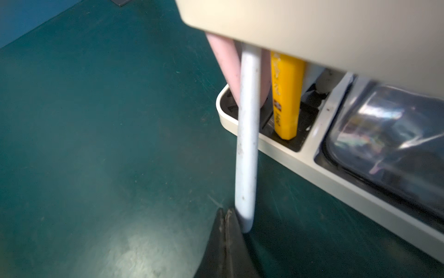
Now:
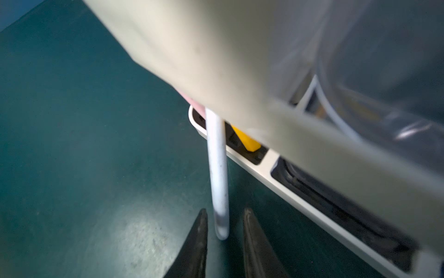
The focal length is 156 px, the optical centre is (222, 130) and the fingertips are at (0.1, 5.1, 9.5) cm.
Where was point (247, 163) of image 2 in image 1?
[285, 149]
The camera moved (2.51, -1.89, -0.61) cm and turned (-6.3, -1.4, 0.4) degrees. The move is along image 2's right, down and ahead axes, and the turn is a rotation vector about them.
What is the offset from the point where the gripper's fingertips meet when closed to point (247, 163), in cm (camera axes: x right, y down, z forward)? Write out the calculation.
Match in image 1: (285, 149)
Lens distortion: small
With the camera's turn undone = (285, 149) rotated by (6.3, 1.4, -0.4) degrees = (289, 131)
Disparity in x = 289 - 247 = 42 px
Pixels from centre = 289 - 222 = 67 px
Depth = (focal length · move right - pixels from centre · move ahead) / disparity = (156 · 2.51 - 67 · (-0.61)) / 42 = (391.56 - (-40.87)) / 42 = 432.43 / 42 = 10.3 cm
Right of the camera ≈ 1.7 cm
Down from the camera ≈ 2.0 cm
Offset = (right, down, depth) - fingertips = (1.7, 2.0, 10.3) - (0.1, 5.1, 9.5) = (1.6, -3.1, 0.8) cm
Would the fingertips close on that exact spot? no
